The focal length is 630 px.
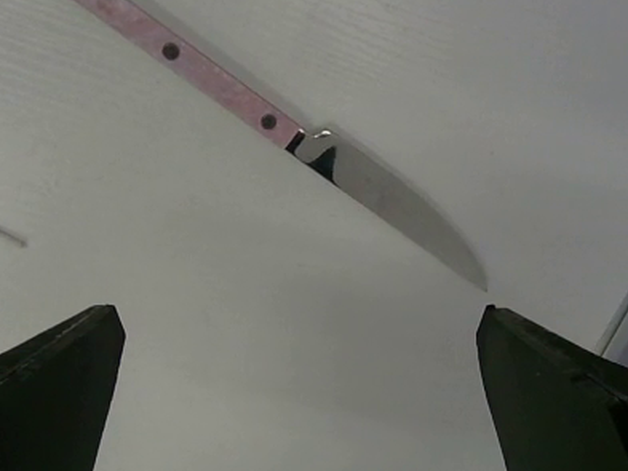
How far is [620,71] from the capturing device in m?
0.271

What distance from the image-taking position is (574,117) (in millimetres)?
276

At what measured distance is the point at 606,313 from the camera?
12.62 inches

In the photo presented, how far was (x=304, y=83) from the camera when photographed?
0.253 meters

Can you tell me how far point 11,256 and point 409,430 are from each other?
21.2 cm

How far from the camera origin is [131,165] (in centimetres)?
25.5

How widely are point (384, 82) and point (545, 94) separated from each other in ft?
0.234

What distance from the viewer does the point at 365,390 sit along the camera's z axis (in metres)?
0.316

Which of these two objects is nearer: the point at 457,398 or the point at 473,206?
the point at 473,206

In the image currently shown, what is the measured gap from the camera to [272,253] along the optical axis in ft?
0.918

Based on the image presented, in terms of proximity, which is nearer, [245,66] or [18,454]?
[18,454]

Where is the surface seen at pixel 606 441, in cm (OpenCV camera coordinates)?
(3.9, 2.8, 8.6)

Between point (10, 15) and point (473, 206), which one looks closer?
point (10, 15)

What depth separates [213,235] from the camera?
0.893ft

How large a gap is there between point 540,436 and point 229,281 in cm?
19.0

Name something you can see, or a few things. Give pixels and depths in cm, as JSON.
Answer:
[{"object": "pink-handled silver knife", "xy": [173, 53], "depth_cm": 23.9}]

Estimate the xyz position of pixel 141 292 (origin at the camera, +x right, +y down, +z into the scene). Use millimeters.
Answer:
(-77, 26, 278)

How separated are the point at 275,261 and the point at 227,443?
0.340ft
